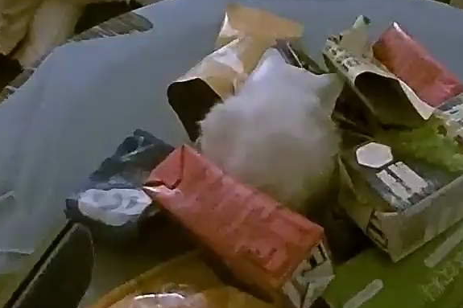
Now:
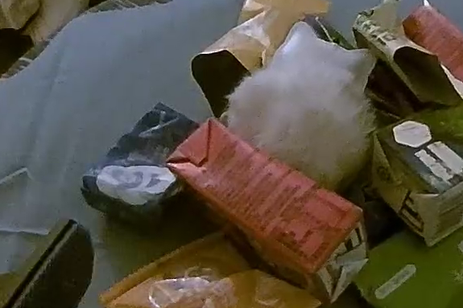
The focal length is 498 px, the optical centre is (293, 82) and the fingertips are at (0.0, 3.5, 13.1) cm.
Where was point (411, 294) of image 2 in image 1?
out of view
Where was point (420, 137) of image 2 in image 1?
[382, 159]
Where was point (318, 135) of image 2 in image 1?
[285, 158]
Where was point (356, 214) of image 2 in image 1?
[317, 233]
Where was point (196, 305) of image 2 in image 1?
out of view
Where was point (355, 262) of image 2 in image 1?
[321, 278]
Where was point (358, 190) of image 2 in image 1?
[327, 209]
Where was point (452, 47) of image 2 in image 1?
[419, 69]
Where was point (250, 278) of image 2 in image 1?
[222, 294]
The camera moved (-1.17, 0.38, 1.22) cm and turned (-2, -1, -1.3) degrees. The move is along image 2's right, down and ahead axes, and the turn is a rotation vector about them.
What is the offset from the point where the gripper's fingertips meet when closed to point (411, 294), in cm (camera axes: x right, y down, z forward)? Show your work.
Match in image 1: out of view, so can't triangulate
Depth by eye ~ 20.9 cm
Right of the camera ~ 5.4 cm
Down from the camera ~ 9.8 cm
From the fingertips = (right, down, depth) - fingertips = (5.4, 9.8, 20.9) - (0.0, 3.5, 13.1) = (5.4, 6.3, 7.8) cm
If I closed now, would that point be between the fingertips? no
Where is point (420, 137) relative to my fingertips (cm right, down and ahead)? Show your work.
Match in image 1: (382, 159)
Lens distortion: small
Without the rotation = (382, 159) rotated by (2, 1, 1.3) degrees = (389, 144)
Disparity in x = 389 - 420 = -31 px
Pixels from centre = 389 - 293 = 96 px
Depth = (focal length * move right - pixels from centre * move ahead) / disparity = (498 * (-1.17) - 96 * 1.22) / (-31) = (-582.66 - 117.12) / (-31) = -699.78 / (-31) = 22.6 cm
Right of the camera ~ 5.9 cm
Down from the camera ~ 2.6 cm
From the fingertips = (right, down, depth) - fingertips = (5.9, 2.6, 22.6) - (0.0, 3.5, 13.1) = (5.9, -0.9, 9.5) cm
If I closed now, would that point be between the fingertips? no
